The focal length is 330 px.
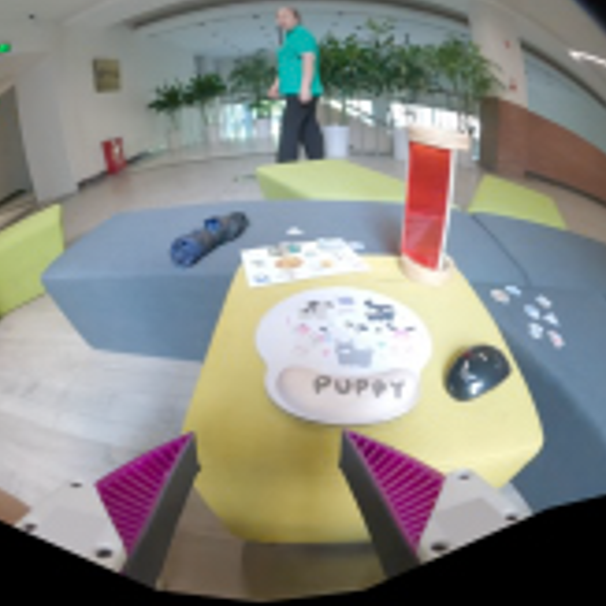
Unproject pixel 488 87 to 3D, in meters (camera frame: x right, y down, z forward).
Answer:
(2.777, -3.009, 3.179)

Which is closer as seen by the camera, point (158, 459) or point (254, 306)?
point (158, 459)

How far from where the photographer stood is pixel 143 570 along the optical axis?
58mm

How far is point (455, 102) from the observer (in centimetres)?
377.3

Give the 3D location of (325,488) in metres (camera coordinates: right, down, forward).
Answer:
(0.027, 0.184, 0.287)

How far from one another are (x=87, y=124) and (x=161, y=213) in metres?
4.440

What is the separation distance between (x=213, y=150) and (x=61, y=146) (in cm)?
251.5

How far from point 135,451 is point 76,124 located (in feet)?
16.166

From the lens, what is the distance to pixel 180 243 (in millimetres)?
679

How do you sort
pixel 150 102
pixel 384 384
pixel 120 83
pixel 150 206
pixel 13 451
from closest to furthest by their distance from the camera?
pixel 384 384
pixel 13 451
pixel 150 206
pixel 120 83
pixel 150 102

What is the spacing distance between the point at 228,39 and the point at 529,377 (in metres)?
7.274

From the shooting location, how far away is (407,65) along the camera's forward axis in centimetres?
306.0

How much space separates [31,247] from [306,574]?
1.679 metres

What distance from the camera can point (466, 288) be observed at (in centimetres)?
52.1

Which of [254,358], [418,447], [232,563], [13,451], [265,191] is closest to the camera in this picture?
[418,447]

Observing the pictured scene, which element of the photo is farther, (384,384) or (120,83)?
(120,83)

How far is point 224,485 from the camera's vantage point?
303 millimetres

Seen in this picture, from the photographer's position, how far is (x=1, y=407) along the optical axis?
717 millimetres

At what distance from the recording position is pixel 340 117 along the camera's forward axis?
14.702 ft

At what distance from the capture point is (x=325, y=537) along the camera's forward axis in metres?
0.437

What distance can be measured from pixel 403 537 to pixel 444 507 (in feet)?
0.061

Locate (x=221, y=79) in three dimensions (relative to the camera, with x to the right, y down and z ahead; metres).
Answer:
(-1.391, -4.247, 4.948)

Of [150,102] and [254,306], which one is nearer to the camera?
[254,306]
